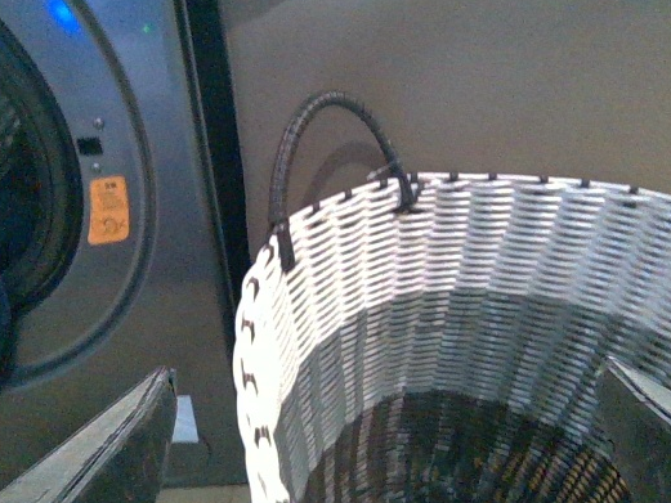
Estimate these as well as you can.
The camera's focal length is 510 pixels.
please estimate depth for the point at 407,353
[cm] Number only.
40.6

For this image, determine the depth of the point at 563,194. [cm] Number only.
31.9

I want to know how far the point at 437,197 is from the camera. [cm] Number only.
33.0

